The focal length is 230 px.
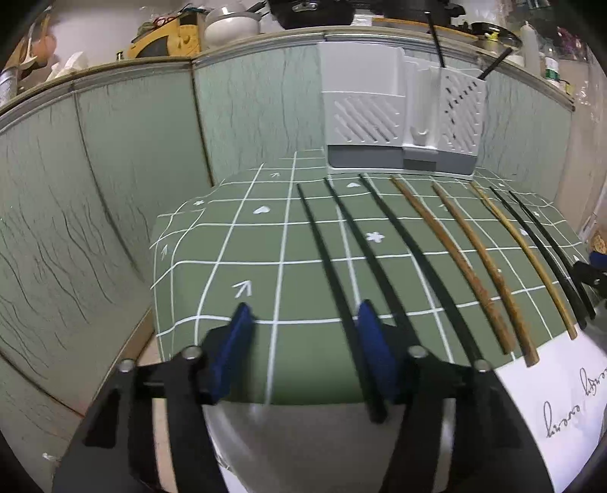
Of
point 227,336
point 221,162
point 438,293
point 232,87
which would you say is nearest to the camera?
point 227,336

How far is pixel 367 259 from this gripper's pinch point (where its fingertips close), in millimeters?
63

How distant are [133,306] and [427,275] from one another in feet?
2.274

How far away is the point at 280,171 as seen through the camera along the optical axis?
1.037 feet

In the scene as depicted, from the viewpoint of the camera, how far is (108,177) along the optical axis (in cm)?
39.6

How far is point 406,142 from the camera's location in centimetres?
26.7

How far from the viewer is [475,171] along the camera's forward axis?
328mm

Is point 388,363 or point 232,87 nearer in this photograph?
point 388,363

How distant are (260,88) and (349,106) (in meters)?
0.493

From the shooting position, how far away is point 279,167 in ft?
1.077

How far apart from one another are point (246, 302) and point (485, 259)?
0.184 meters

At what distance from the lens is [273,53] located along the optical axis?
1.604 ft

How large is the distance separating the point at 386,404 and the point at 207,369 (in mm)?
79

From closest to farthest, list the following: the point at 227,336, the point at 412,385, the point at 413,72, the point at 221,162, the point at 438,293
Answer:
the point at 412,385 → the point at 227,336 → the point at 438,293 → the point at 413,72 → the point at 221,162

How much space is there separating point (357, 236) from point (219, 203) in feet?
0.507

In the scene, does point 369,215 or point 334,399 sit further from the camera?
point 369,215

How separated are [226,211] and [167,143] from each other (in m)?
0.557

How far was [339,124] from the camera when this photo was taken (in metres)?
0.253

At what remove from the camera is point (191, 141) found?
0.671m

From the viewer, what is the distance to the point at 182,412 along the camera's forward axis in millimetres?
46

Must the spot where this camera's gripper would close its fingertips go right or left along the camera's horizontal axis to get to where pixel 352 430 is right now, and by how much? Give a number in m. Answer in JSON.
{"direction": "right", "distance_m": 0.022}

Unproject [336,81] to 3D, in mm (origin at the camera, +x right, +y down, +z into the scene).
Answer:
(42, -214, 236)

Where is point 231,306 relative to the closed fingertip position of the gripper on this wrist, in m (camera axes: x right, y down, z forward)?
(-0.044, -0.001, 0.006)

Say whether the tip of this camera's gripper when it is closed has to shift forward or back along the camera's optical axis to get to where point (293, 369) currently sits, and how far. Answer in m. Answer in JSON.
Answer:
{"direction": "back", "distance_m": 0.027}

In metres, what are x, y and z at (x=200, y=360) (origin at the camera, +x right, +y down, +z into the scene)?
(-0.036, 0.038, 0.069)

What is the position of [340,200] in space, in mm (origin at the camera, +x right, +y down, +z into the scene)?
(39, -52, 233)

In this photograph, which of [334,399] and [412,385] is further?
[334,399]
